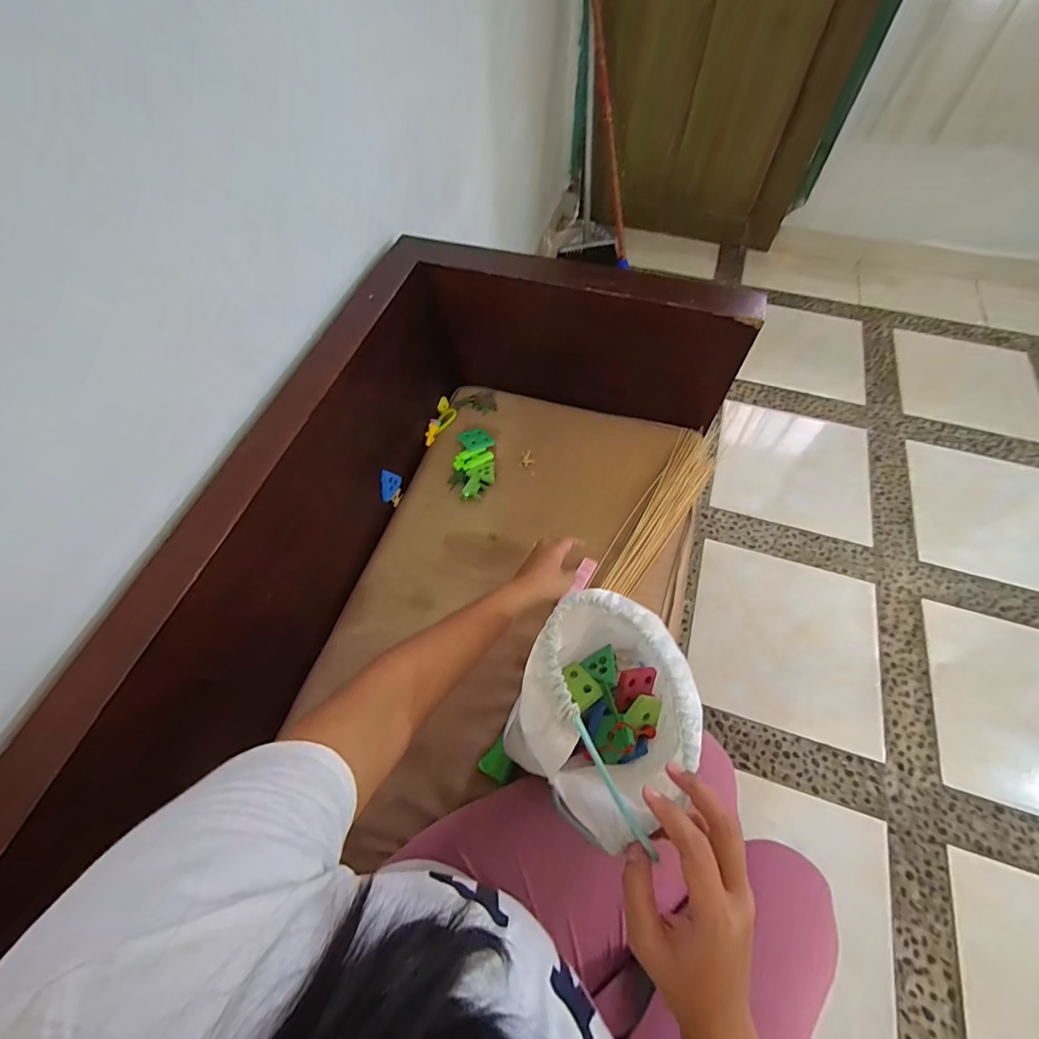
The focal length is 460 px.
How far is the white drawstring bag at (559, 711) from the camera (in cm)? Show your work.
Endpoints: (530, 650), (680, 799)
Real size ≈ 20.8 cm
Size in pixels = √((680 − 530)² + (799 − 650)²) = 211 px
Depth = focal length × real size / size in pixels = 460 × 20.8 / 211 = 45.3 cm
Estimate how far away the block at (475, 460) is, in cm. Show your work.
Endpoints: (453, 462), (493, 459)
Real size ≈ 7.2 cm
Size in pixels = √((493 − 453)² + (462 − 459)²) = 40 px
Depth = focal length × real size / size in pixels = 460 × 7.2 / 40 = 82.8 cm
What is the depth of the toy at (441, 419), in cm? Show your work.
Endpoints: (449, 400), (427, 447)
Real size ≈ 9.8 cm
Size in pixels = √((449 − 427)² + (447 − 400)²) = 52 px
Depth = focal length × real size / size in pixels = 460 × 9.8 / 52 = 86.7 cm
